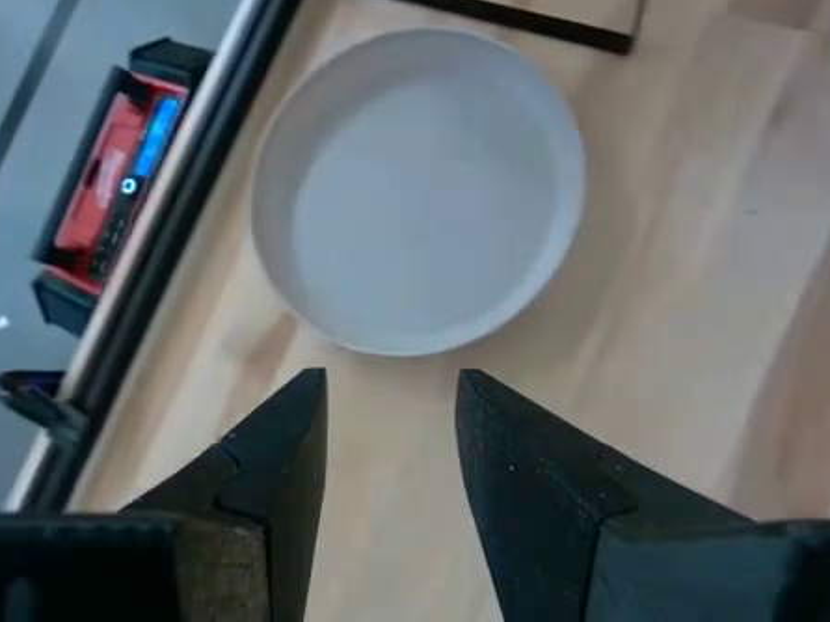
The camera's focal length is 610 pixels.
Euclidean distance, fingertips → the white plate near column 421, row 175? Answer in meters.
0.255 meters
